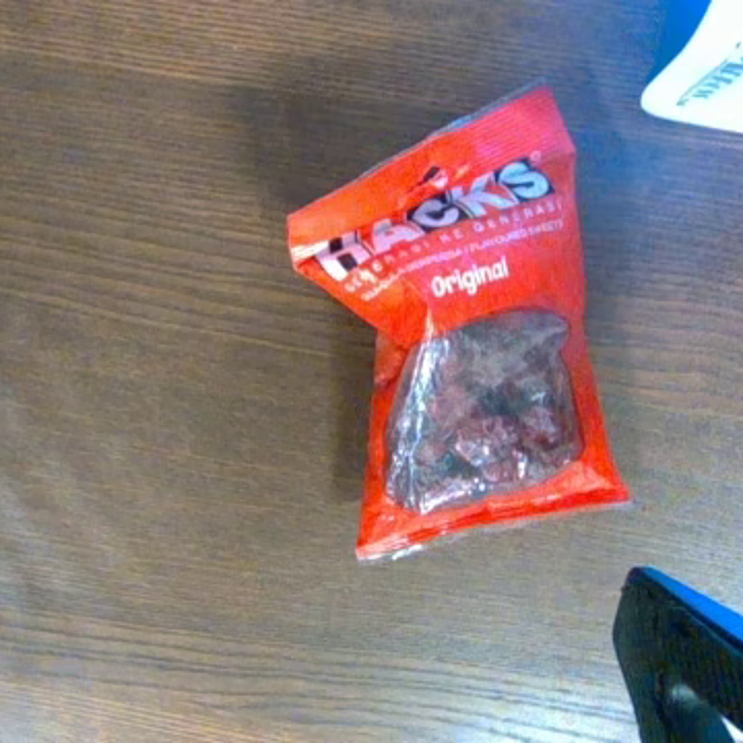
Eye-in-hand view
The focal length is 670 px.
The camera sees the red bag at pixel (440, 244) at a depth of 22.5 cm.
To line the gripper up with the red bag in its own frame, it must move 1.2 cm up.
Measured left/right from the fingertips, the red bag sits 5.0 cm right.
